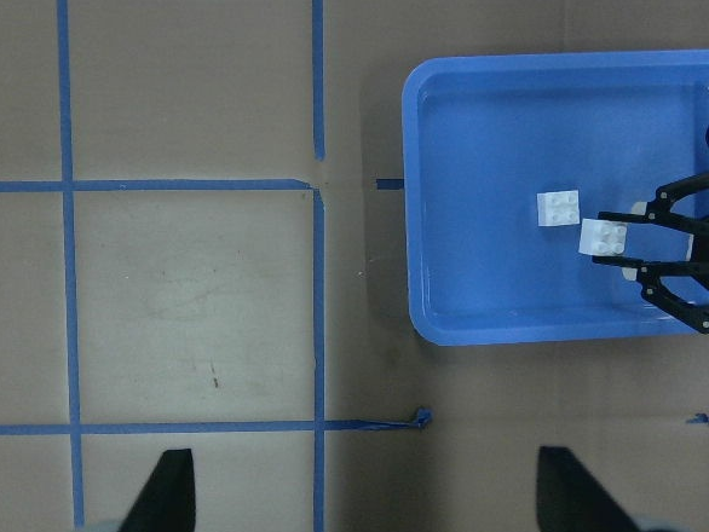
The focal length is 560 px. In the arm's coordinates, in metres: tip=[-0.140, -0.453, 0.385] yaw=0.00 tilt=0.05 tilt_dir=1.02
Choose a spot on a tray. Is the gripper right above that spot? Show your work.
Tray: pixel (479, 202)
Going straight down, the gripper lands at: (328, 285)
Offset right in the image ≈ 0.149 m
Offset up in the image ≈ 0.080 m
Image right, in the arm's axes = (cos(yaw), sin(yaw)) = (cos(0.00), sin(0.00)) = (1.000, 0.000)
Image up, in the arm's axes = (-sin(yaw), cos(yaw)) = (0.000, 1.000)
Move = offset right · image right + offset up · image up = 0.149 · (1.000, 0.000) + 0.080 · (0.000, 1.000) = (0.149, 0.080) m
Goal = tip + move = (-0.140, -0.453) + (0.149, 0.080) = (0.009, -0.373) m
Length of the move = √(0.149² + 0.080²) = 0.169 m
Lined up (within 0.02 m)? 0.169 ≥ 0.02, so no
